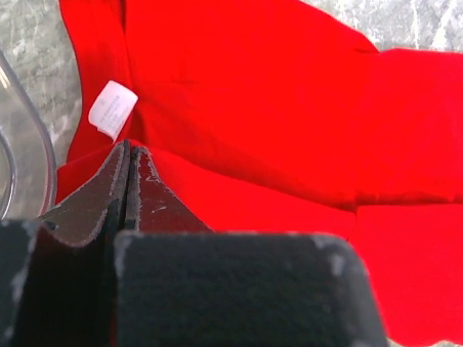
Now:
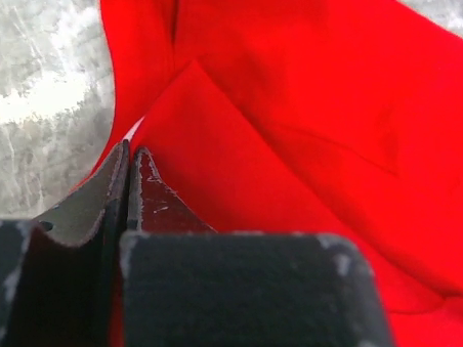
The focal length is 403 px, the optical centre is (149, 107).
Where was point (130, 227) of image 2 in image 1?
on the gripper
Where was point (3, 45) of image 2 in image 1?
out of view
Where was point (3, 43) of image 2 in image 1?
out of view
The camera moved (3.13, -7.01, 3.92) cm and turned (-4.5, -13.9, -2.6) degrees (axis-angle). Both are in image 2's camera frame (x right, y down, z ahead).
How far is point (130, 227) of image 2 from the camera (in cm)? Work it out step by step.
Match in image 1: it moves with the camera, so can't triangulate
Estimated depth ≈ 7.8 cm
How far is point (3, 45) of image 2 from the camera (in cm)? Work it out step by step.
Match in image 1: out of view, so can't triangulate
Estimated depth ≈ 18.2 cm
